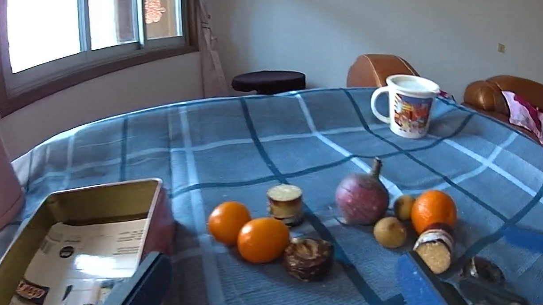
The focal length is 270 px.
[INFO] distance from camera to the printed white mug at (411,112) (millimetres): 417
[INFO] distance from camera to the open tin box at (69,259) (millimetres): 194
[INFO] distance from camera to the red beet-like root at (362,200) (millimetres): 228
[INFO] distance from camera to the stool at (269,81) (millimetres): 1984
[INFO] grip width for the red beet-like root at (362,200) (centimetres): 4.8
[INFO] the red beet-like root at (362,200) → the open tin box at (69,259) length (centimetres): 28.4
